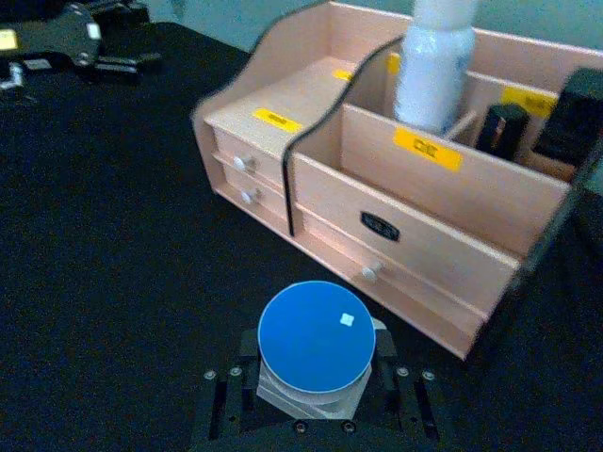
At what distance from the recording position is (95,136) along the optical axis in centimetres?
48.2

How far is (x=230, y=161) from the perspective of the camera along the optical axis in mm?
342

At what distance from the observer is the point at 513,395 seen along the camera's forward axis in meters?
0.228

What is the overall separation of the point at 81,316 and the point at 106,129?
0.299 meters

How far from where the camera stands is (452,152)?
9.39 inches

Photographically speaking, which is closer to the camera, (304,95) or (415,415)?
(415,415)

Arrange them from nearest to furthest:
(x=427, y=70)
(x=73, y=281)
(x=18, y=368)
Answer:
(x=427, y=70) → (x=18, y=368) → (x=73, y=281)

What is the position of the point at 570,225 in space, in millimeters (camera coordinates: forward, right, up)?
(318, 235, 0)

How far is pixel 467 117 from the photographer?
0.270 m

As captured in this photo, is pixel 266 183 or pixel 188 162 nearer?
pixel 266 183

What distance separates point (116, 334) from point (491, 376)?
26.4cm

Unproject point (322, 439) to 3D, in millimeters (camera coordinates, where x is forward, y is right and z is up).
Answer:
(98, 6, -57)

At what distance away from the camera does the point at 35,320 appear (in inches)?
11.32

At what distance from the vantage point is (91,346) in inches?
10.61

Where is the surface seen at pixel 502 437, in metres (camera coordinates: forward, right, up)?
(0.213, 0.118, -0.123)

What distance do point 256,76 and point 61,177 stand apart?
0.256 metres

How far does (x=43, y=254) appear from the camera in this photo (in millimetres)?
336

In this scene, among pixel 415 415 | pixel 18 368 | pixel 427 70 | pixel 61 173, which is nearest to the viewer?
pixel 415 415

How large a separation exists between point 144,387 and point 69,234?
0.188 metres

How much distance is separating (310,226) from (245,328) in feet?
0.328

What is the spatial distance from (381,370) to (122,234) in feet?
0.952

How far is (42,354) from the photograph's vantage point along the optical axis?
0.875ft

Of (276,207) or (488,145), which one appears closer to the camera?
(488,145)
